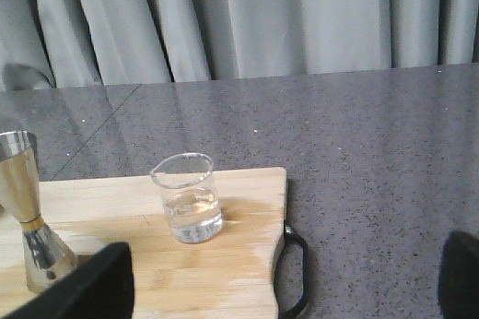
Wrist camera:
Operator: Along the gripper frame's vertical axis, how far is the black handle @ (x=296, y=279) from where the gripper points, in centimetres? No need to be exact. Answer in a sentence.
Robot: The up/down move of the end effector in its own frame that lines it up with the black handle @ (x=296, y=279) is 15 cm down.
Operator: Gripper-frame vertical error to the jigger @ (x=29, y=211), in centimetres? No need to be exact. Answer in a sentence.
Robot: The up/down offset of the jigger @ (x=29, y=211) from the tool axis, in the gripper's own frame, is 8 cm down.
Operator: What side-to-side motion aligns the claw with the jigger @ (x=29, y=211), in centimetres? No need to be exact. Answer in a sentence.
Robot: The left-right offset of the jigger @ (x=29, y=211) with respect to the end effector is 18 cm left.
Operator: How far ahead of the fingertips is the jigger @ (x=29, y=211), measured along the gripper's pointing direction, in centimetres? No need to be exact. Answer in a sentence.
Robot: Along where the gripper points, the separation between its tips and the jigger @ (x=29, y=211) is 19 cm.
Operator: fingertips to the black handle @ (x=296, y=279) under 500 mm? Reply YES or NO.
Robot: YES
